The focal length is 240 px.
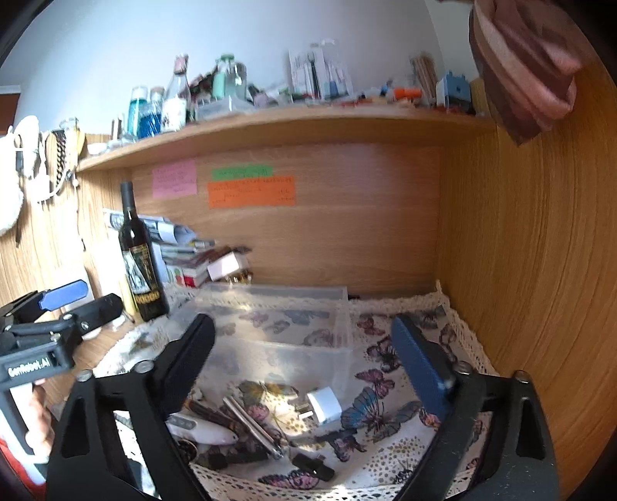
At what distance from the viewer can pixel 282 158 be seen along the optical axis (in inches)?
18.47

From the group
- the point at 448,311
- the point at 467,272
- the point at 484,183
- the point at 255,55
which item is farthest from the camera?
the point at 255,55

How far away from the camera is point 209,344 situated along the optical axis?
97mm

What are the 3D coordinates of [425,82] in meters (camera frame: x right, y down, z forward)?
(0.226, -0.321, 0.309)

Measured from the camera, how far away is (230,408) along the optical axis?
23.8 centimetres

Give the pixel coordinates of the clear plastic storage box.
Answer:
[278, 328]

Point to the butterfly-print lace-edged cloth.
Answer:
(390, 370)

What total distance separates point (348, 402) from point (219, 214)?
18.31 inches

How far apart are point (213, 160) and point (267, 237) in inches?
8.66

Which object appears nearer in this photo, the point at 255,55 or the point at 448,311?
the point at 448,311

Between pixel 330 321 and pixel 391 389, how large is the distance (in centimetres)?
18.7

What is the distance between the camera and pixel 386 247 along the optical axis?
49.8cm

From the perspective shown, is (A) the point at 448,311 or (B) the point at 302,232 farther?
(B) the point at 302,232

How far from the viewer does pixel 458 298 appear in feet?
1.15

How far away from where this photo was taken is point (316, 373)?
0.27m

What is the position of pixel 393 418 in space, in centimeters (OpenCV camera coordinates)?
(10.2, 18.3, 20.8)

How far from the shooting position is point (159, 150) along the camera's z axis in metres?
0.33

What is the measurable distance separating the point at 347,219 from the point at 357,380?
32.2 cm

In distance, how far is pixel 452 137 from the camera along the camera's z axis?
29.5 cm
